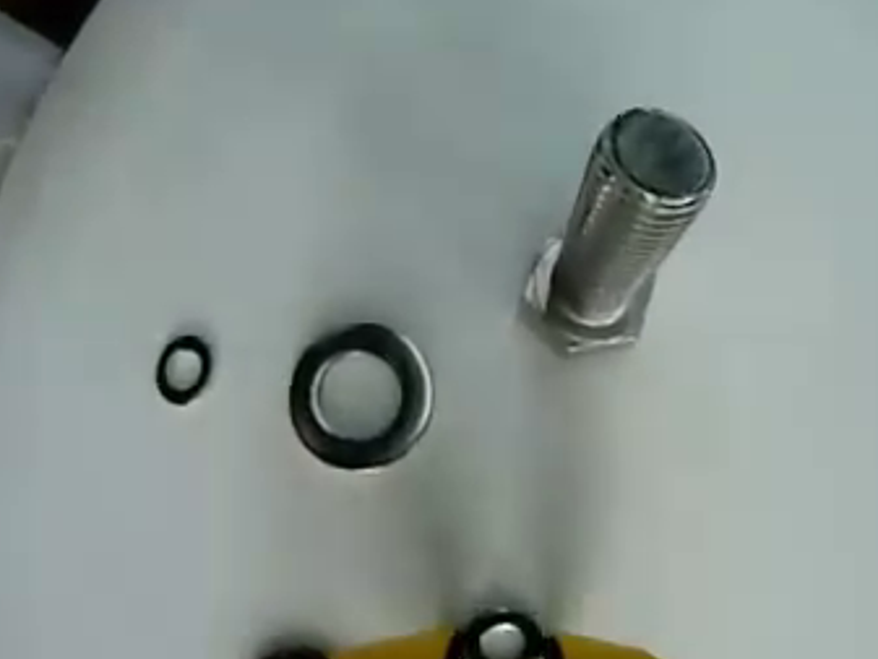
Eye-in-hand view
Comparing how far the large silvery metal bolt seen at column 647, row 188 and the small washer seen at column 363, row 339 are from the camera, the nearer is the large silvery metal bolt.
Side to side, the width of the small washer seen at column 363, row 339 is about 3 centimeters.
